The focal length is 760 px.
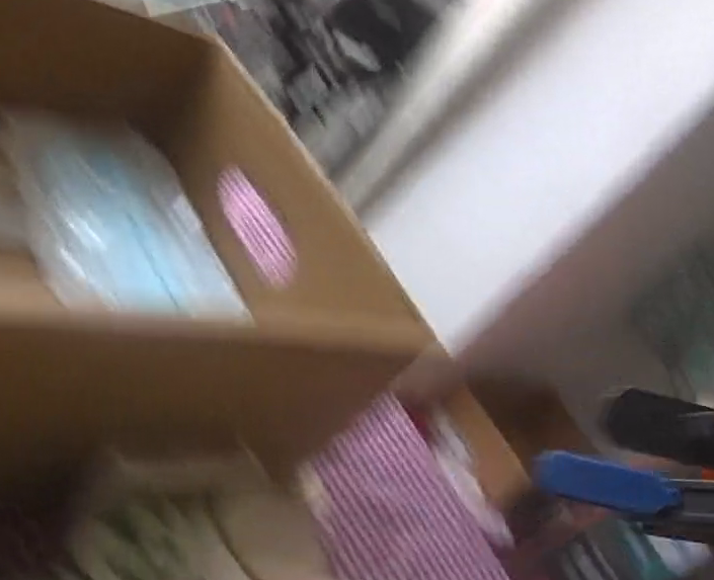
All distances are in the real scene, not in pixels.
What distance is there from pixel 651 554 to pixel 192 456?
729mm

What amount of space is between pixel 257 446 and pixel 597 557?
26.58 inches

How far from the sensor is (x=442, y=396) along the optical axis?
1.242 meters

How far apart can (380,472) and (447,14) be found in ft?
3.552

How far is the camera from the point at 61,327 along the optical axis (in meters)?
0.204

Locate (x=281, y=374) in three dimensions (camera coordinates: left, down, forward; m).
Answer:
(0.030, 0.033, 0.296)

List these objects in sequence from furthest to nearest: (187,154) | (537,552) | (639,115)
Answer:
(639,115) → (537,552) → (187,154)

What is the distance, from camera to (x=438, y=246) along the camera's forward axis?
1197mm

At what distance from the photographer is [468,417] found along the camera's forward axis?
120.4 cm

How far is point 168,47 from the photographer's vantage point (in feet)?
1.553

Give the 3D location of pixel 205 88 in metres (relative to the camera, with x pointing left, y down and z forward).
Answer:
(0.097, -0.137, 0.490)

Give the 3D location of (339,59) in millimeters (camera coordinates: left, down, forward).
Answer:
(24, -425, 1354)

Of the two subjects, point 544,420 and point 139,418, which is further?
point 544,420

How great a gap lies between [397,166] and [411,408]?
1.302ft

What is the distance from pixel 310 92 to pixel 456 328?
1.740 feet

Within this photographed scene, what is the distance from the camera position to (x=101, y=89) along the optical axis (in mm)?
466

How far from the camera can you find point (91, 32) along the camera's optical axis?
43.2 cm

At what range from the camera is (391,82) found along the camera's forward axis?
141.0cm

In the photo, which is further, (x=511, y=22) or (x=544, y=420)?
(x=544, y=420)

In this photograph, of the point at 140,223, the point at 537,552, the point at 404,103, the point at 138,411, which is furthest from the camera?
the point at 404,103

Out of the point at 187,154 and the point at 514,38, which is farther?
the point at 514,38

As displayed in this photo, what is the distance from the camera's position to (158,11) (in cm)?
45.7

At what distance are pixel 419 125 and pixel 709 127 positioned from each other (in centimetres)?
45.7
